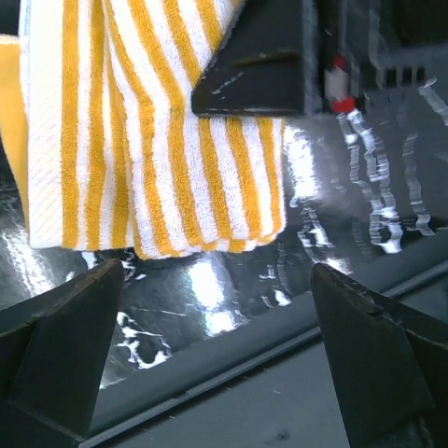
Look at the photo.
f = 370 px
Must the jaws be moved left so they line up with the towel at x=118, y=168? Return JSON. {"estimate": true}
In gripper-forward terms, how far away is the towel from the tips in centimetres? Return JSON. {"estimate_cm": 8.7}
